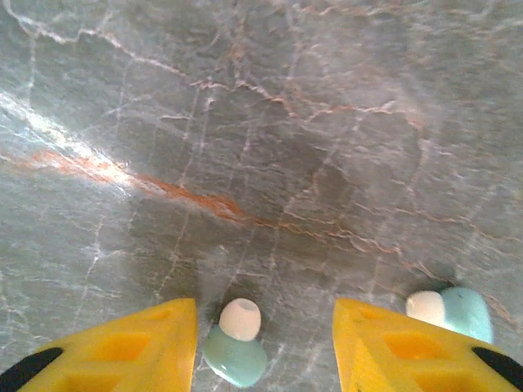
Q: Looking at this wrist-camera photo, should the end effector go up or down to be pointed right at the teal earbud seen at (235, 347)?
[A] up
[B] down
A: [B]
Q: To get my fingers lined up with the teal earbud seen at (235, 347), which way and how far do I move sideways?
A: 9 mm to the left
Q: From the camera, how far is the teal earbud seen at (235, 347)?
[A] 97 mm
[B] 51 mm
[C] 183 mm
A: [A]
